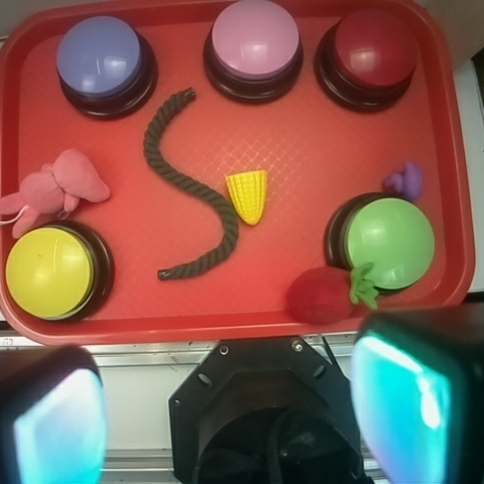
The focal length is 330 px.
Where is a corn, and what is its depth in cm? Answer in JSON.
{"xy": [246, 187], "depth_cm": 26.4}
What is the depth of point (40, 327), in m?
0.271
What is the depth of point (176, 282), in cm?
28.2
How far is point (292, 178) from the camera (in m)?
0.288
